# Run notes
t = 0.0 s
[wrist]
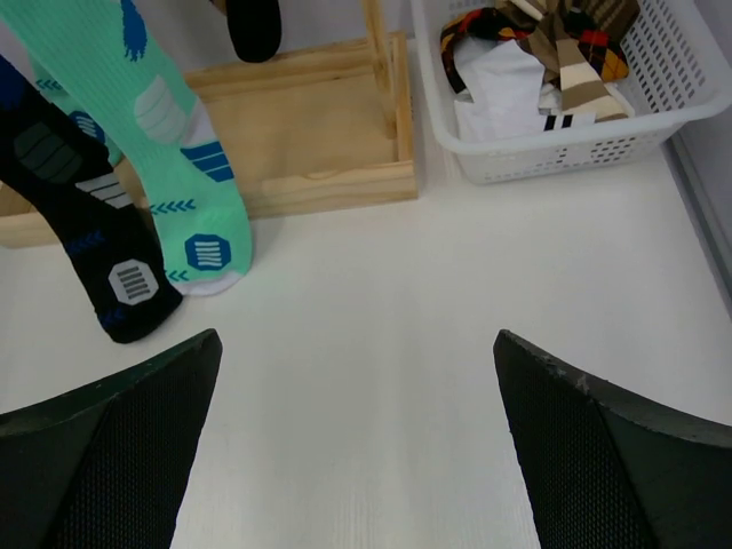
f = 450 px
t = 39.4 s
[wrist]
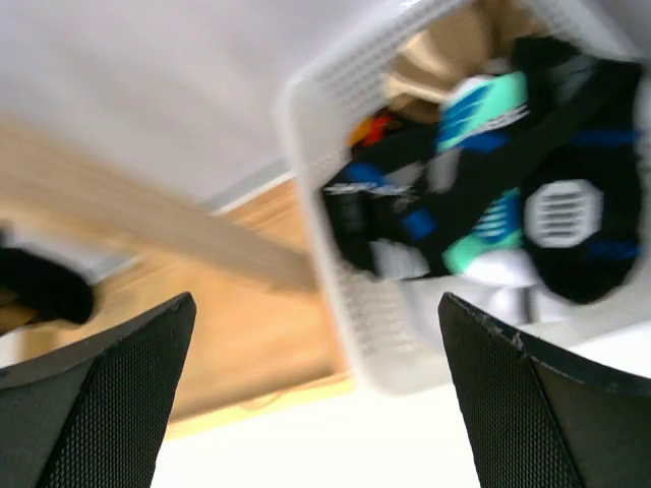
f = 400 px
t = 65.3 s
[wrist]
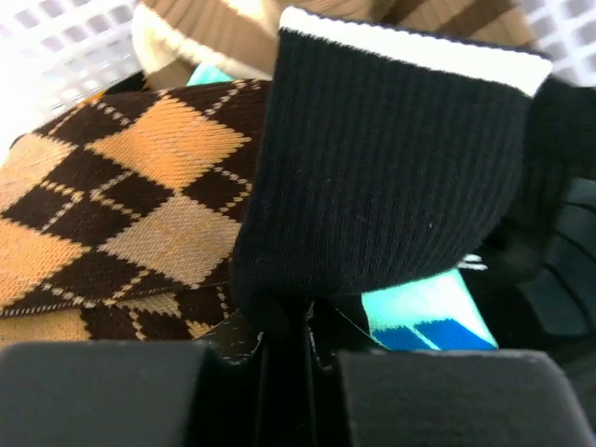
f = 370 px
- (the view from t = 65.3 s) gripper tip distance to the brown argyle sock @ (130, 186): 0.068 m.
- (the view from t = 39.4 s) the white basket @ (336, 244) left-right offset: 0.014 m right.
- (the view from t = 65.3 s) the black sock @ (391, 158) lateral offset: 0.025 m right.
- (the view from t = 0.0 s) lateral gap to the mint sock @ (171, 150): 0.170 m left.
